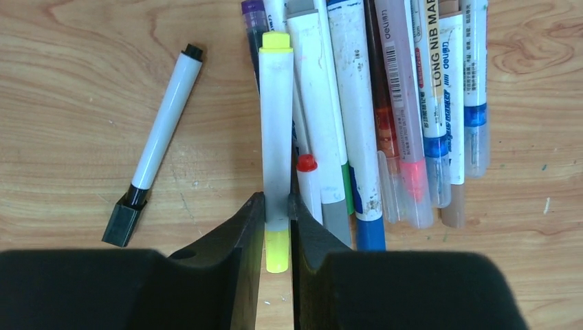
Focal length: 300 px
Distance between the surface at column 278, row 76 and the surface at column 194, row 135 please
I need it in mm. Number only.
56

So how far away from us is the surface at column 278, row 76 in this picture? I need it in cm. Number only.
11.5

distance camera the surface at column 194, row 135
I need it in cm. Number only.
14.5

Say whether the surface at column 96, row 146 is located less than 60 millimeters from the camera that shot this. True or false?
false

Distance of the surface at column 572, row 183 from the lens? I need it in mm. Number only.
186

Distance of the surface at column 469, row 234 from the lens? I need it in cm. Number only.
19.0

